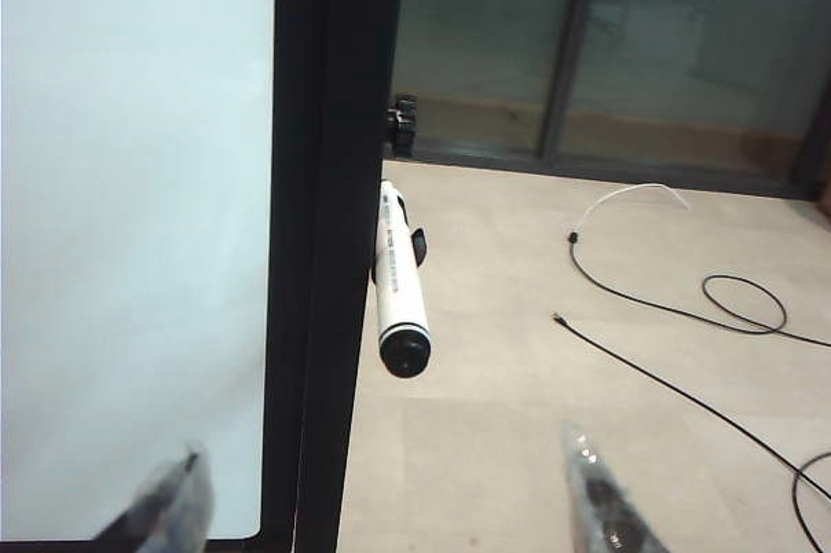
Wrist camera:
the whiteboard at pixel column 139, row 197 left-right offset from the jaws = left: 10cm
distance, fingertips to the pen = 11cm
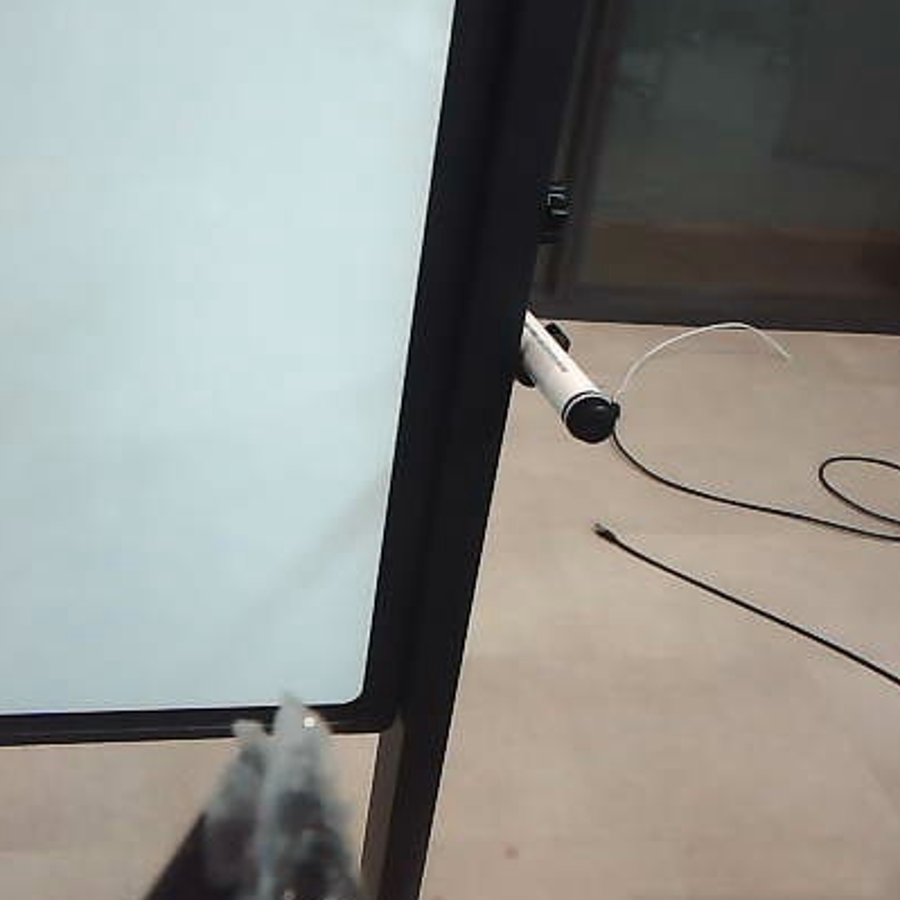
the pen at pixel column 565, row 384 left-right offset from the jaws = right: 7cm
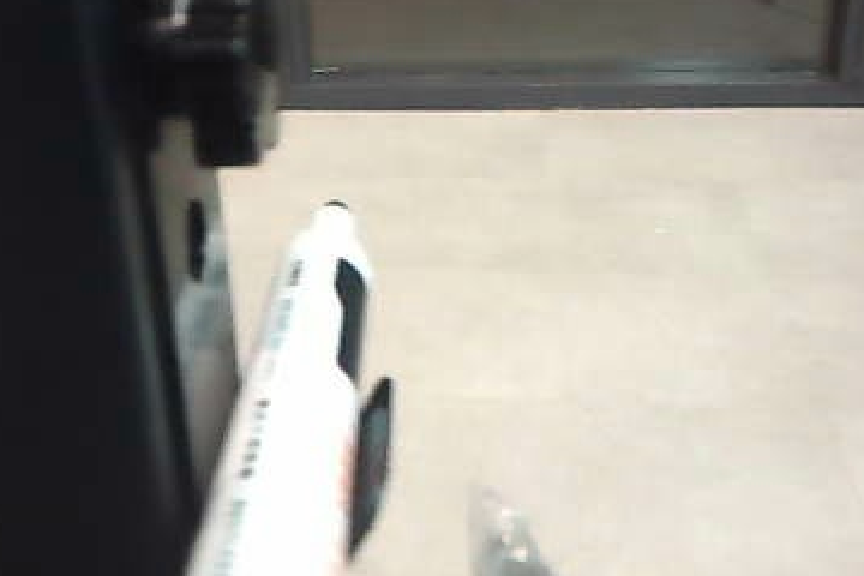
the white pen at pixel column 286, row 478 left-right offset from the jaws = right: 1cm
